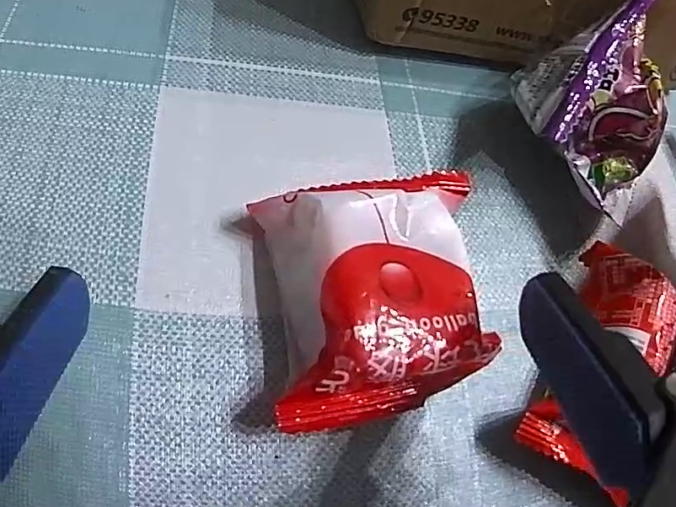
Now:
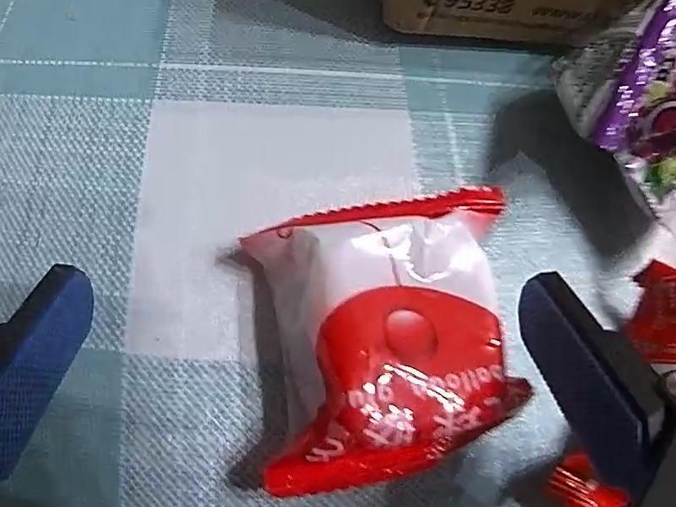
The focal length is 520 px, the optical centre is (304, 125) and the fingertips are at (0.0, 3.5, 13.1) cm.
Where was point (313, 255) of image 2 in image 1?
[315, 215]
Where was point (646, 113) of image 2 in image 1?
[590, 116]
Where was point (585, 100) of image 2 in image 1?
[539, 103]
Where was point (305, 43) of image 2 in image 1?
[296, 47]
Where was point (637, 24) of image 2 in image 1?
[585, 43]
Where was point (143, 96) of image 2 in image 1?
[151, 82]
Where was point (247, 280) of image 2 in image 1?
[249, 245]
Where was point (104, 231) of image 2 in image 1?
[117, 198]
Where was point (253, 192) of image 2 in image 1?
[253, 169]
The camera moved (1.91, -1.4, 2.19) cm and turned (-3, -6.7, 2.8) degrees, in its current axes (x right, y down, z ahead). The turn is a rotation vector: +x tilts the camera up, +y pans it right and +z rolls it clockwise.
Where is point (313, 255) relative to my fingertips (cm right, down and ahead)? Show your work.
In image 1: (315, 215)
Lens distortion: small
Corrected for the turn = (315, 215) rotated by (3, 6.7, -2.8) degrees = (380, 186)
Parallax in y = 186 - 255 = -69 px
Pixels from centre = 186 - 125 = 61 px
Depth = (focal length · move down - pixels from centre · move ahead) / parallax = (520 · (-1.4) - 61 · 2.19) / (-69) = (-728 - 133.59) / (-69) = -861.59 / (-69) = 12.5 cm
Right of the camera = (x - centre x) · depth / focal length = (313 - 304) · 12.5 / 520 = 0.2 cm
Down from the camera = (y - centre y) · depth / focal length = (255 - 125) · 12.5 / 520 = 3.1 cm
From the fingertips = (right, down, depth) - fingertips = (0.2, 3.1, 12.5) - (0.0, 3.5, 13.1) = (0.2, -0.4, -0.6) cm
Between the fingers? yes
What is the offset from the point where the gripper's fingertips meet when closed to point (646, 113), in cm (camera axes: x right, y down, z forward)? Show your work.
In image 1: (590, 116)
Lens distortion: large, but it has little effect on this depth
Corrected for the turn = (590, 116) rotated by (3, 6.7, -2.8) degrees = (675, 70)
Parallax in y = 70 - 113 = -43 px
Pixels from centre = 70 - 125 = -55 px
Depth = (focal length · move down - pixels from centre · move ahead) / parallax = (520 · (-1.4) - (-55) · 2.19) / (-43) = (-728 - (-120.45)) / (-43) = -607.55 / (-43) = 14.1 cm
Right of the camera ≈ 11.0 cm
Down from the camera ≈ -0.4 cm
From the fingertips = (right, down, depth) - fingertips = (11.0, -0.4, 14.1) - (0.0, 3.5, 13.1) = (11.0, -3.9, 1.0) cm
Between the fingers? no
